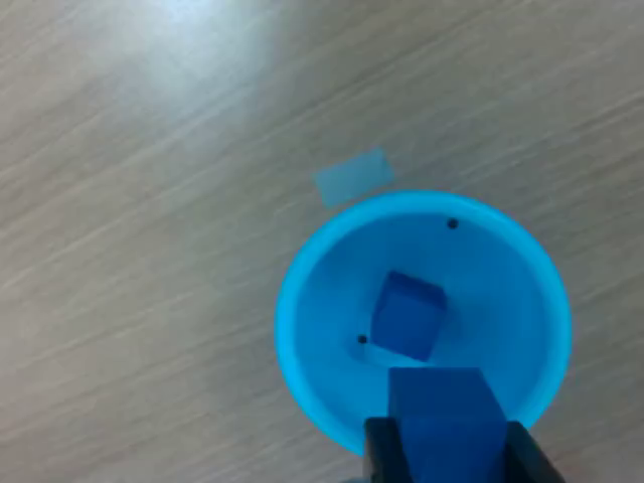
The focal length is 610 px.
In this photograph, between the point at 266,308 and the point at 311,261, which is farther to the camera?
the point at 266,308

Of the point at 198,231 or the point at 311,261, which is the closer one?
the point at 311,261

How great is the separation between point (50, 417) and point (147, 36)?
0.625 feet

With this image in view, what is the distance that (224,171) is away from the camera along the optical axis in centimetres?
27.7

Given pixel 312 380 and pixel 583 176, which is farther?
pixel 583 176

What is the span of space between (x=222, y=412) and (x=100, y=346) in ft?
0.221

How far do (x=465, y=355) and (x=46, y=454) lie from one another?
0.215m

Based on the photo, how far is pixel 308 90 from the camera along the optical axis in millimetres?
267

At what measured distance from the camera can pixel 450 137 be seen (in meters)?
0.267

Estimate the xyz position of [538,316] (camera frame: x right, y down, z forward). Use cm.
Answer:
(7.7, 2.6, 21.8)

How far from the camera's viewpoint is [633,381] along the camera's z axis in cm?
28.6

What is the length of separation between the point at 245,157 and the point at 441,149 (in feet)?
0.285

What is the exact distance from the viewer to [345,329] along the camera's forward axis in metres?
0.277

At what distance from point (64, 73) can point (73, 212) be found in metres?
0.062

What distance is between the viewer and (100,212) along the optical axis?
0.285 metres

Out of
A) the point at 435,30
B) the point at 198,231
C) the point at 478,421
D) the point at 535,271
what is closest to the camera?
the point at 478,421

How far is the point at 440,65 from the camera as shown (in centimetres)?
26.1

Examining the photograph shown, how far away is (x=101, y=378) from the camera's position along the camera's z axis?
304mm

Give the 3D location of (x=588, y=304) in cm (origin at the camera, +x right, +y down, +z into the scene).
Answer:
(12.0, 2.7, 27.9)

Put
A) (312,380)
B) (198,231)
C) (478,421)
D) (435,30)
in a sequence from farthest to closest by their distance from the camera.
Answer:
(198,231) → (435,30) → (312,380) → (478,421)

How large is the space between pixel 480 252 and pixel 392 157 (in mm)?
56

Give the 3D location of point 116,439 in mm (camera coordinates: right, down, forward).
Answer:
(-102, 98, 310)

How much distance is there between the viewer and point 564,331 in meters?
0.205
